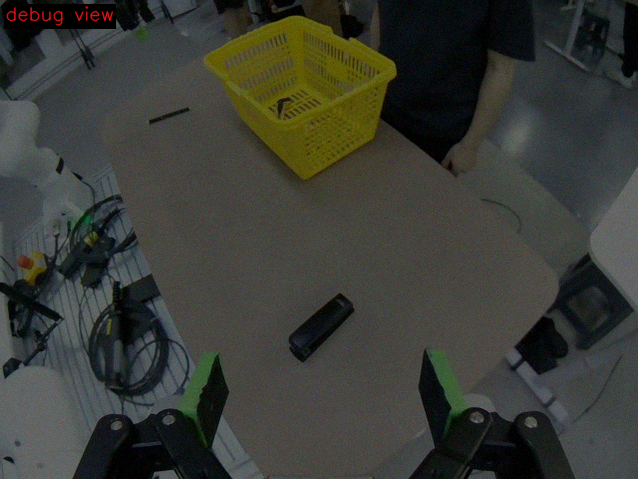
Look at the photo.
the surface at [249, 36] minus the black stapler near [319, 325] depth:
18.1 cm.
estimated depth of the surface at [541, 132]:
190.3 cm.
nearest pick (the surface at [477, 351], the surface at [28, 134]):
The surface at [477, 351].
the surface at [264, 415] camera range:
51.3 cm.
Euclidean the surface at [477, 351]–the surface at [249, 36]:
78.1 cm.
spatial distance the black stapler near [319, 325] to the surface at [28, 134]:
86.2 cm.
